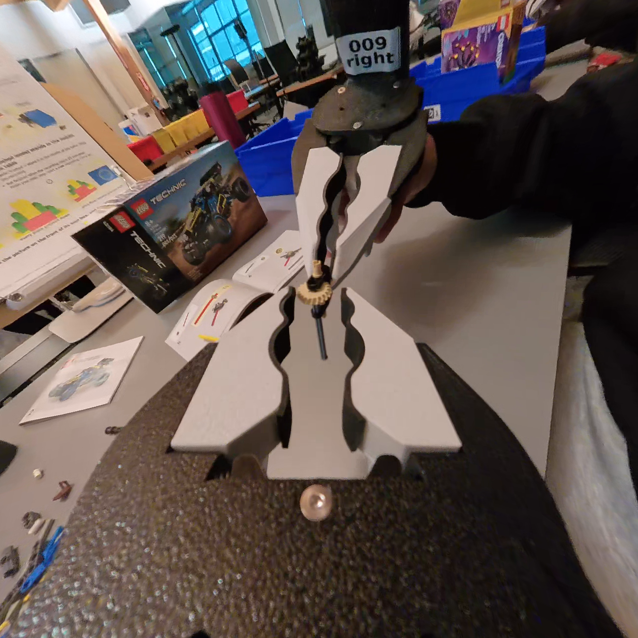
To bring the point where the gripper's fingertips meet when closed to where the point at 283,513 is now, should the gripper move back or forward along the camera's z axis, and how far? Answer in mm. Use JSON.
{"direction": "back", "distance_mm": 104}

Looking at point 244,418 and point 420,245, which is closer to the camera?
point 244,418

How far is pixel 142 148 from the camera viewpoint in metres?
1.524

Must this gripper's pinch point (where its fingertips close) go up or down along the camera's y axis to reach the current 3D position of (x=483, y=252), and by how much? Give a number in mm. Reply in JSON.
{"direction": "up", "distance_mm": 55}

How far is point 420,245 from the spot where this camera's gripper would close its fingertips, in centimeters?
21.8

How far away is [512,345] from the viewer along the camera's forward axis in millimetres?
203

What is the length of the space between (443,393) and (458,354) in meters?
0.154

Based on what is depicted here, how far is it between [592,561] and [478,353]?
131 mm

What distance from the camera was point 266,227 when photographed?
19.85 inches

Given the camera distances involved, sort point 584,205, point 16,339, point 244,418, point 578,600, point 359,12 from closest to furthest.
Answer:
point 578,600, point 244,418, point 359,12, point 584,205, point 16,339

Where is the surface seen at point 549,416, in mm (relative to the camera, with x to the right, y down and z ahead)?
(142, 60, 165)

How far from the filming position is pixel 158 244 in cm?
37.6

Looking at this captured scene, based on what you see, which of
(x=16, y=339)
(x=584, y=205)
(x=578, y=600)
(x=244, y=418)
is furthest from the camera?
(x=16, y=339)

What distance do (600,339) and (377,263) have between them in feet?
0.665

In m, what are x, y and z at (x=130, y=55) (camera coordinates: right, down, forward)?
(-3.469, -4.844, 4.924)

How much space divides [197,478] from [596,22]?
1.103 metres

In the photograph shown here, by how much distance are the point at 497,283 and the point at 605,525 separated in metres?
0.178

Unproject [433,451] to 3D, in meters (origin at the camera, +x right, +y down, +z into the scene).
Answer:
(0.027, 0.031, 0.063)

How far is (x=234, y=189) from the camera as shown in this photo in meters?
0.442

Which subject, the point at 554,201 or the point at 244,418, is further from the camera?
the point at 554,201

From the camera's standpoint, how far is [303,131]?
19.9cm

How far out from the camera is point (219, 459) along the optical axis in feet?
0.201

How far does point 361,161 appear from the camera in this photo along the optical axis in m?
0.176

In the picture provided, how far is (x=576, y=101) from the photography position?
22.6 cm

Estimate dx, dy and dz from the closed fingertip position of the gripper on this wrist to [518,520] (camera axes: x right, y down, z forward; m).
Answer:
(0.038, 0.053, -0.102)

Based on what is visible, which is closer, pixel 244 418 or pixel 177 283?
pixel 244 418

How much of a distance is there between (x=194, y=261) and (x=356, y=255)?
34.2cm
